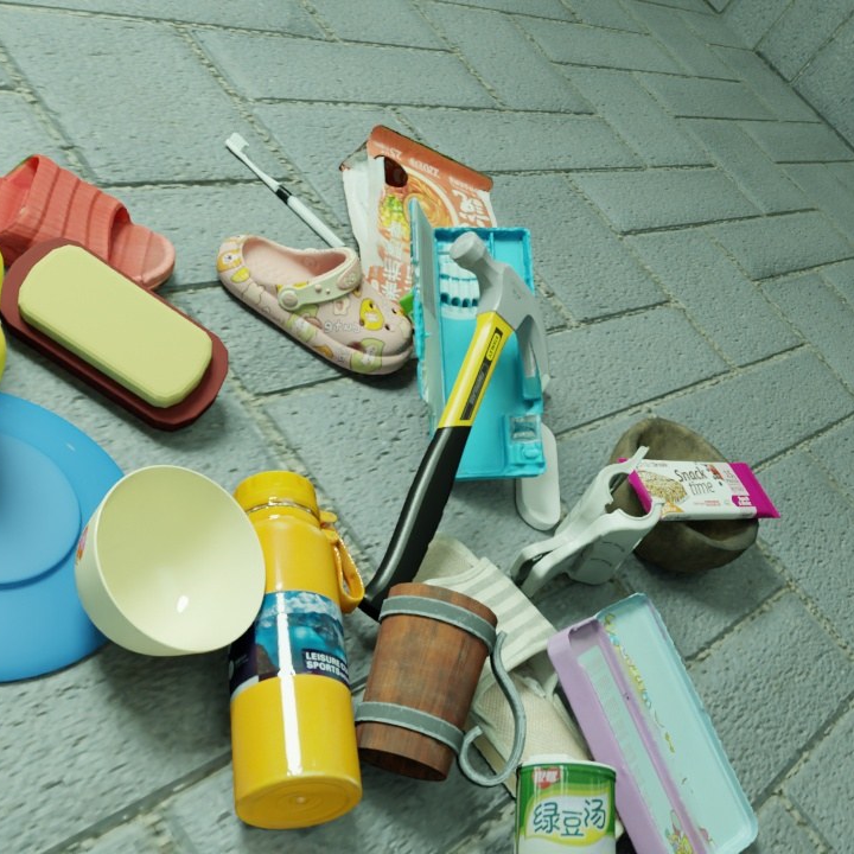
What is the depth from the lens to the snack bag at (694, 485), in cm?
103.1
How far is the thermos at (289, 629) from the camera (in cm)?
71.9
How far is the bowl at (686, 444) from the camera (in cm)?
107.2
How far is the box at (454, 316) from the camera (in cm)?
94.8
